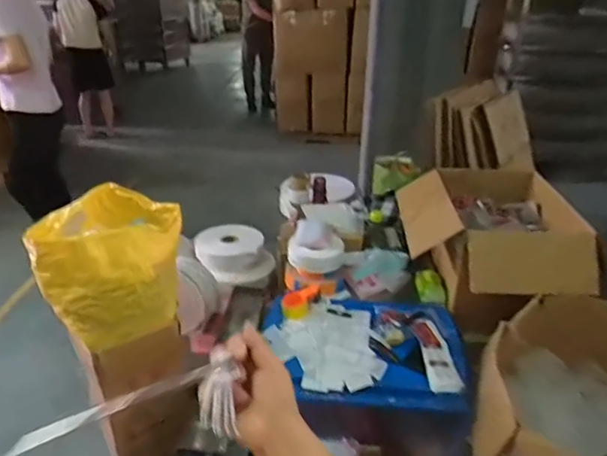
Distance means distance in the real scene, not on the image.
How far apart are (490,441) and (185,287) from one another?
4.495 ft

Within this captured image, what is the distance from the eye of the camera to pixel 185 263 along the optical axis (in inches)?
84.12

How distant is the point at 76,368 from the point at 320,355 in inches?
32.44

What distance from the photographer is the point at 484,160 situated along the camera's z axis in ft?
8.373

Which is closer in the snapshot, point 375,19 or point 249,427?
point 249,427

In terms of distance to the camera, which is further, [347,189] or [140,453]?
[347,189]

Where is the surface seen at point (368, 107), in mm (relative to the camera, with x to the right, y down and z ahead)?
(335, -620, 2596)

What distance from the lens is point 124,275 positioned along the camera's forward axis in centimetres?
132.5

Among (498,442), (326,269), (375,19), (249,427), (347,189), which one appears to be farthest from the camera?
(347,189)

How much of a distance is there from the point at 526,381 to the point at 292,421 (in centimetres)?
140.6

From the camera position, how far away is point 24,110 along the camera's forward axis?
2402mm

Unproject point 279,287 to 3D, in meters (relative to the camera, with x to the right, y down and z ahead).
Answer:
(-0.119, 0.290, 2.412)

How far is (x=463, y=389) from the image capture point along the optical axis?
1376 millimetres

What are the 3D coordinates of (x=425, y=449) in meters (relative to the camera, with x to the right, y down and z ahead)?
(0.359, 0.652, 1.484)

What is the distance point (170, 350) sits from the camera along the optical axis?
1477 mm

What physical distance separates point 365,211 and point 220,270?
2.583ft

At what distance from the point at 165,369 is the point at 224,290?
70.7 centimetres

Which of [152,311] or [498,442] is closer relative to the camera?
[498,442]

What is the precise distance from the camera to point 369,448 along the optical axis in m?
1.540

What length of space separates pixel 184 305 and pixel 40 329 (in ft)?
2.161

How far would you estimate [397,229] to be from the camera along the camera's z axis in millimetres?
2097

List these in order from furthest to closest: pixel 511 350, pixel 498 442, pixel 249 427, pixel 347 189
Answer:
pixel 347 189 > pixel 511 350 > pixel 498 442 > pixel 249 427

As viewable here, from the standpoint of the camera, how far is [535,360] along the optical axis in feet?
5.074
